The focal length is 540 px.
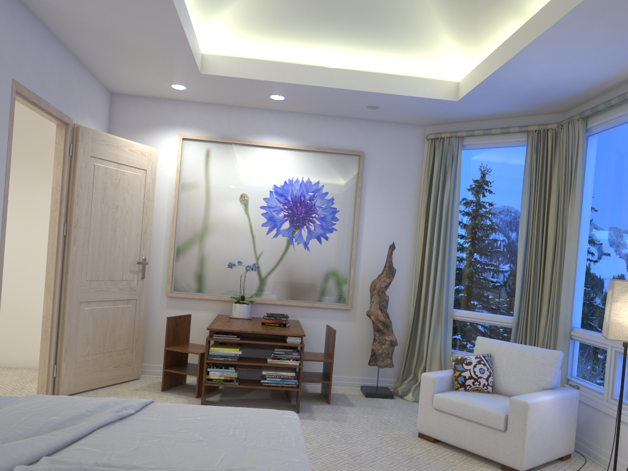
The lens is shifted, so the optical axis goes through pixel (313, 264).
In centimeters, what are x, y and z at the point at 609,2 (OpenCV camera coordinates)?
(139, -123, 256)

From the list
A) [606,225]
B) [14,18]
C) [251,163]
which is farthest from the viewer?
[251,163]

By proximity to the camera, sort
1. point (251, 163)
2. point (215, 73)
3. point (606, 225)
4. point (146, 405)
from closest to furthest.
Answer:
point (146, 405)
point (606, 225)
point (215, 73)
point (251, 163)

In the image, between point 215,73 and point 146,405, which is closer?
point 146,405

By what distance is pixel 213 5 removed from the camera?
373cm

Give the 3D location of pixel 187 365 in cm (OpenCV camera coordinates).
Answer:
(-107, 86, 461)

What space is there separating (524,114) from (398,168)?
1168 mm

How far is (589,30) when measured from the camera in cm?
286

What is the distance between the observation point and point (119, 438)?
6.04 feet

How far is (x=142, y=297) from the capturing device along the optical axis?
471cm

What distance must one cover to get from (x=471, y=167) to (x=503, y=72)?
1376 mm

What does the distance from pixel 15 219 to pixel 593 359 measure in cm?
479

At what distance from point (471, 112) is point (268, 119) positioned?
1.78m

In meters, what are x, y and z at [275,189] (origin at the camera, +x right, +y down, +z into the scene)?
(-0.36, -0.69, 4.97)

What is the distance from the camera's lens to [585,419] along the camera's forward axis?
3.75 m

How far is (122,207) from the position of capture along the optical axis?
4.43 meters

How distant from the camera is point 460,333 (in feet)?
15.8

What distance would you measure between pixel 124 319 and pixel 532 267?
133 inches

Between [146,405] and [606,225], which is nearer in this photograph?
[146,405]

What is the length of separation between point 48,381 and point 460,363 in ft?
9.76

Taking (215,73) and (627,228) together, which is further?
(215,73)

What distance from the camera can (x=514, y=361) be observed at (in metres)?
3.71

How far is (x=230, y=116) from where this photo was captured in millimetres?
4933
